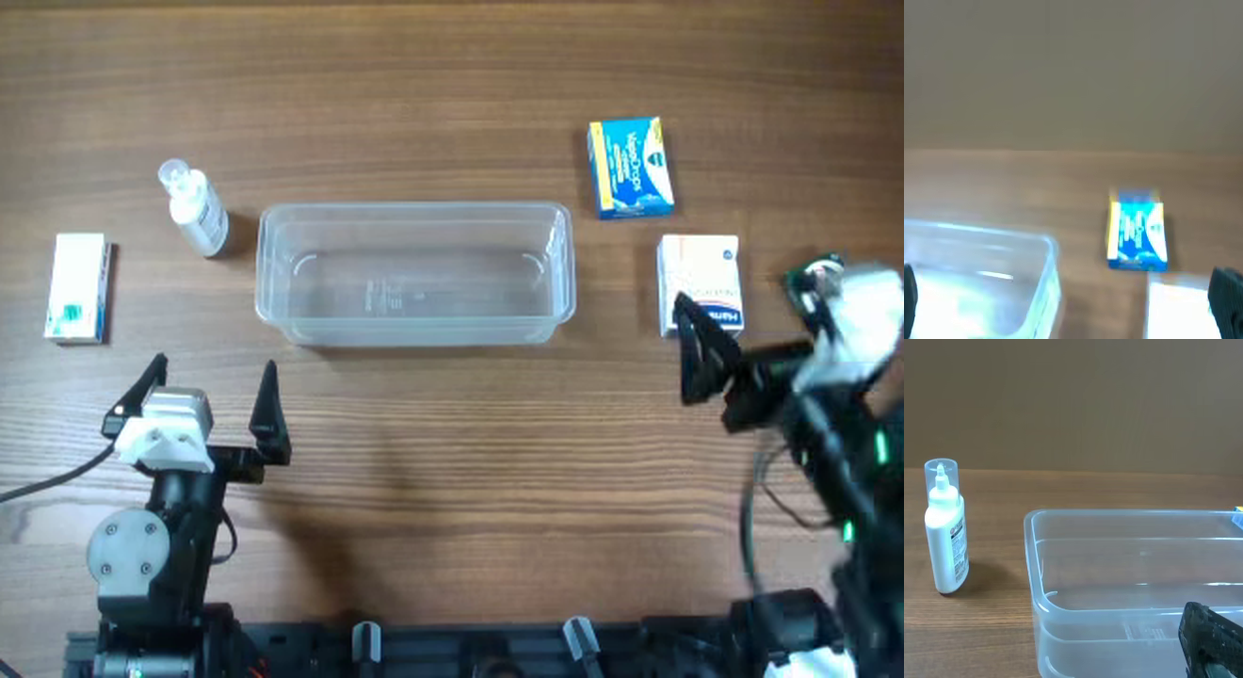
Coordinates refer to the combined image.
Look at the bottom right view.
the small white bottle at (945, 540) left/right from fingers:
Left 9 cm
